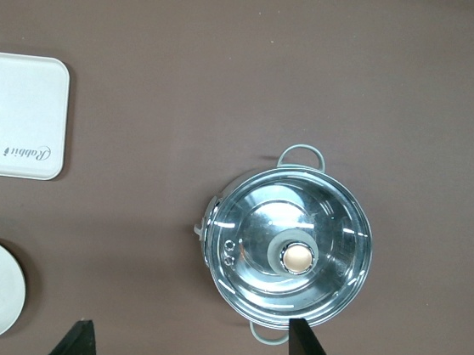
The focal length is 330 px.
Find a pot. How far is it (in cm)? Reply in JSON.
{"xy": [285, 237], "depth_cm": 44.2}
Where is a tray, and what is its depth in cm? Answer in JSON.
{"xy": [2, 101], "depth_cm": 59.8}
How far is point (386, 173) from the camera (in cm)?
60.0
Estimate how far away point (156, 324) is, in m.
0.625
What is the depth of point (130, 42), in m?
0.592
